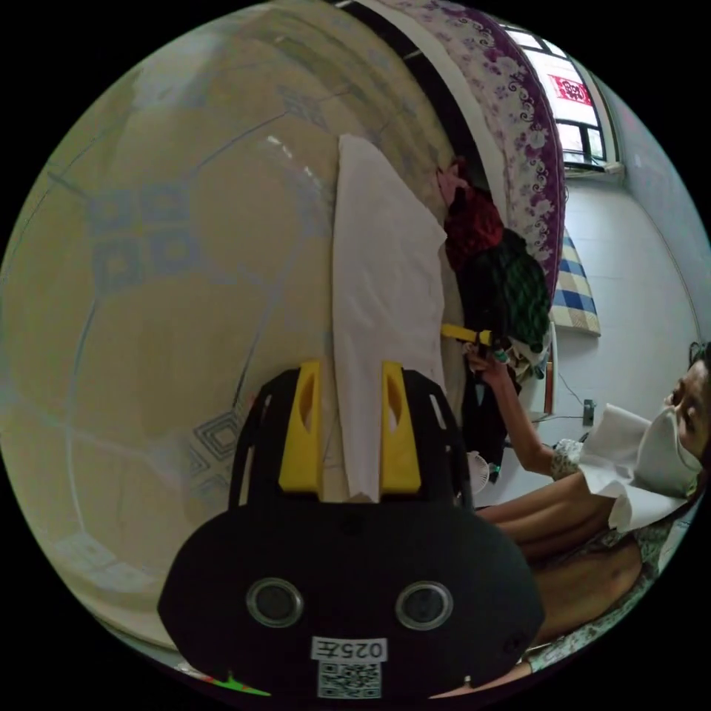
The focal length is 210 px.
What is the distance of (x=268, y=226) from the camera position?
5.02 inches

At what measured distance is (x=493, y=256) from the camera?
0.72 meters

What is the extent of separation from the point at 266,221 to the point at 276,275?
0.144 ft

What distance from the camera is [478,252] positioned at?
0.64 metres

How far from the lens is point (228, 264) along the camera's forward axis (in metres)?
0.11

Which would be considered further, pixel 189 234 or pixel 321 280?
pixel 321 280

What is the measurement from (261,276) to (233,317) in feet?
0.12

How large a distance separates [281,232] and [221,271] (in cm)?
5.9

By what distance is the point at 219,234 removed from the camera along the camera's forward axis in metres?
0.10

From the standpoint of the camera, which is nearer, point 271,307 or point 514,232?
point 271,307

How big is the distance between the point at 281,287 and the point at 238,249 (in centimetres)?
4.3

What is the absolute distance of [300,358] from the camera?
16.3 cm

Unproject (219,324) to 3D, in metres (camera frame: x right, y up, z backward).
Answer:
(-0.086, 0.024, -0.111)

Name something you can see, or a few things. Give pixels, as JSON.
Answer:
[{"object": "yellow patterned mat", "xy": [148, 296]}]

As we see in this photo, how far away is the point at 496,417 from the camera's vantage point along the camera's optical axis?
0.88m

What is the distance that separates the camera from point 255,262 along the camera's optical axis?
125mm

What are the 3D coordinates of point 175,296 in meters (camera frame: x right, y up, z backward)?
(-0.106, 0.039, -0.089)
